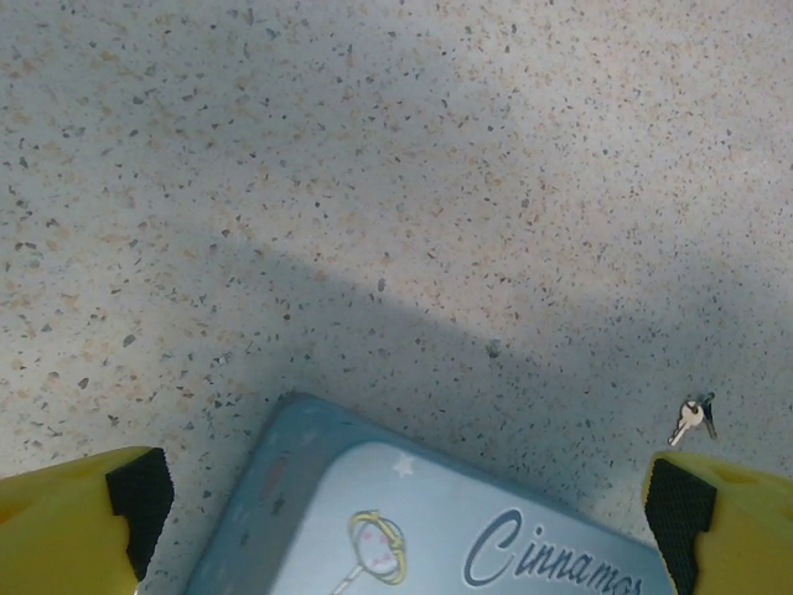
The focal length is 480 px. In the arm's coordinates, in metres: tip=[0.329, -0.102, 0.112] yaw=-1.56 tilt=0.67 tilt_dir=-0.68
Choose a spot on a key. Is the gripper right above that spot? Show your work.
Key: at (689, 419)
Going straight down, the gripper lands at: (355, 442)
Gap right in the image ≈ 0.240 m
Gap up in the image ≈ -0.034 m (measured in the arm's xy plane; from this camera angle, the point appears above the landing spot)
Image right, in the arm's axes = (cos(yaw), sin(yaw)) = (cos(-1.56), sin(-1.56)) = (0.011, -1.000)
Image up, in the arm's axes = (-sin(yaw), cos(yaw)) = (1.000, 0.011)
Move = gap right × image right + gap up × image up = 0.240 × (0.011, -1.000) + (-0.034) × (1.000, 0.011) = (-0.031, -0.240) m
Target = tip + move = (0.329, -0.102) + (-0.031, -0.240) = (0.298, -0.342) m
Length of the move = √((-0.031)² + (-0.240)²) = 0.242 m
Lined up (within 0.02 m)? 0.242 ≥ 0.02, so no
